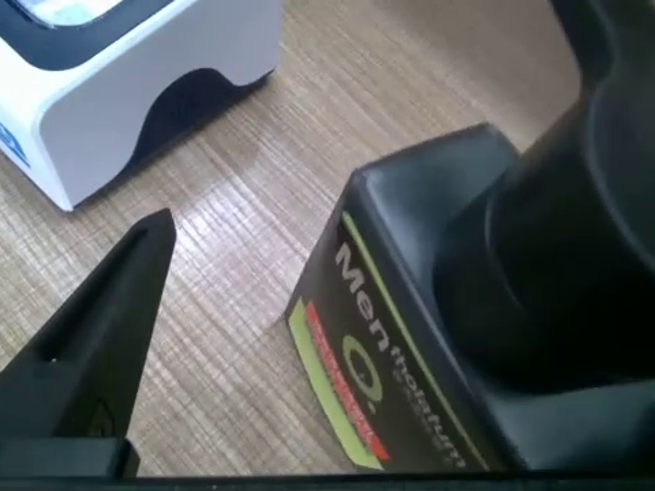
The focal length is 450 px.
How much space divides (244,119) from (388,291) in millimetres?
139

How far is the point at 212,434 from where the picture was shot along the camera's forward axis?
0.152m

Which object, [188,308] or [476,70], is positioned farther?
[476,70]

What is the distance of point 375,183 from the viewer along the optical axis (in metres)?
0.081

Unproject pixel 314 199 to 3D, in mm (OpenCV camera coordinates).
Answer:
(-6, -20, 189)

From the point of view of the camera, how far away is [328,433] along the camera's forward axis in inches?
6.26

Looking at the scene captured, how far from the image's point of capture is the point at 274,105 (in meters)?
0.201

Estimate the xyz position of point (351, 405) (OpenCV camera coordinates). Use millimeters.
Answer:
(6, 44, 124)

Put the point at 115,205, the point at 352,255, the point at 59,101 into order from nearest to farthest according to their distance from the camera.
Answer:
1. the point at 352,255
2. the point at 59,101
3. the point at 115,205

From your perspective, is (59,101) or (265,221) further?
(265,221)

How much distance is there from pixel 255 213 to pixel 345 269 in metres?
0.097

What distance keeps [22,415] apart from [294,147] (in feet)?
0.488

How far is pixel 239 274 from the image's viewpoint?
0.566 feet

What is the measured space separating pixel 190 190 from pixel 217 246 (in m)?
0.027

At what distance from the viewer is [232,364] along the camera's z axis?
0.161m

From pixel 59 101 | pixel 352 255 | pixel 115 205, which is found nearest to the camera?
pixel 352 255

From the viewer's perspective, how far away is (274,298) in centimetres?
17.1

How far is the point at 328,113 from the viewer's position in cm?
20.5

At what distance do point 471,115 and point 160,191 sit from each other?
0.149 metres

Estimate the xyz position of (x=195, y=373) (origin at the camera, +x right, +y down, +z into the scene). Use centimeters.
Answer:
(-4.7, 4.5, 15.8)

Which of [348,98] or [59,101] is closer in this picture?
[59,101]

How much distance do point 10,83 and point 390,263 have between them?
0.123 meters

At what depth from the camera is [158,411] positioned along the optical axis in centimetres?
15.1
